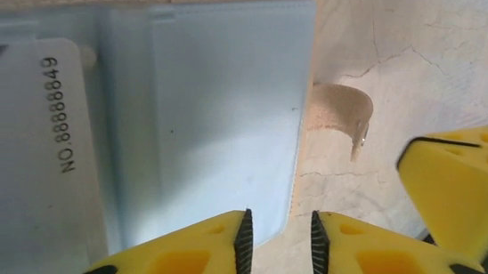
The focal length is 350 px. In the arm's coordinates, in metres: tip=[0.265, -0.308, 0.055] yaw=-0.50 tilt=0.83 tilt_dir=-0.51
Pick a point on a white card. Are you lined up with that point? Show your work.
White card: pixel (52, 233)
Spot straight below the gripper: (219, 184)
Gap right in the image ≈ -0.043 m
Gap up in the image ≈ 0.012 m, after correcting for the viewing angle (in raw pixels, the point is below the landing spot)
Image right, in the arm's axes = (cos(yaw), sin(yaw)) = (cos(-0.50), sin(-0.50)) = (0.878, -0.479)
Image up, in the arm's axes = (-sin(yaw), cos(yaw)) = (0.479, 0.878)
Move = gap right · image right + gap up · image up = -0.043 · (0.878, -0.479) + 0.012 · (0.479, 0.878) = (-0.032, 0.031) m
Target = tip + move = (0.265, -0.308) + (-0.032, 0.031) = (0.233, -0.277) m
Length of the move = √((-0.032)² + 0.031²) = 0.045 m
Lined up (within 0.02 m)? 0.045 ≥ 0.02, so no
